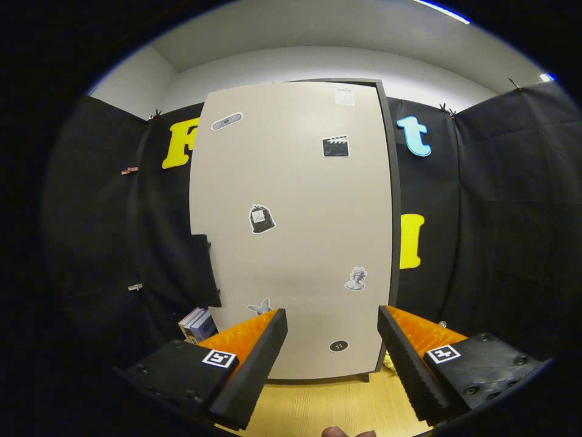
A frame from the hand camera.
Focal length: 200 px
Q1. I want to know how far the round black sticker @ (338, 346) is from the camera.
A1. 31 centimetres or so.

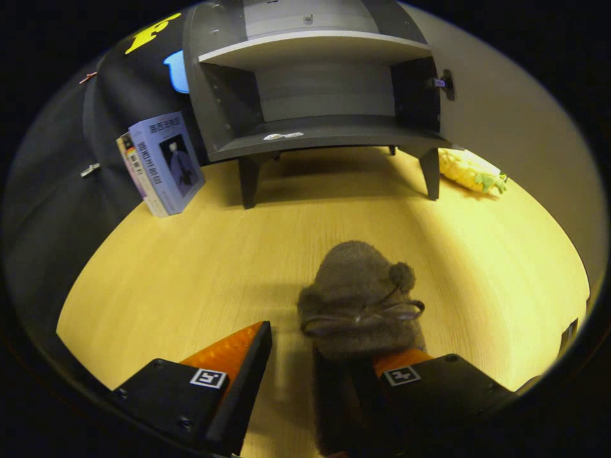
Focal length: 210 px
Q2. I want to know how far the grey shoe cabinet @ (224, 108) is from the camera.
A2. 27 centimetres or so.

